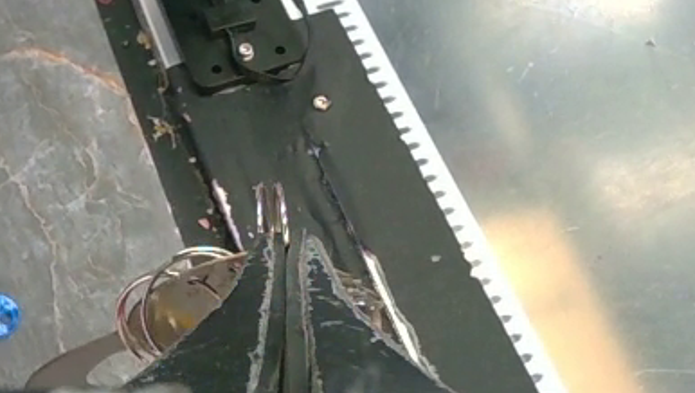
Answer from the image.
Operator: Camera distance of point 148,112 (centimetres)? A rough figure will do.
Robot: Roughly 45 cm
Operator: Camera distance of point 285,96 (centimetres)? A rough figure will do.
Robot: Roughly 45 cm
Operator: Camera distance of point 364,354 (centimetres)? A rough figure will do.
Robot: Roughly 9 cm
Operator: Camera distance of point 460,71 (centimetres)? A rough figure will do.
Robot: Roughly 48 cm
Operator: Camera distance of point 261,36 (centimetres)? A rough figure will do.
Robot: Roughly 46 cm
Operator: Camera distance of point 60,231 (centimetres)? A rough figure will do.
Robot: Roughly 40 cm
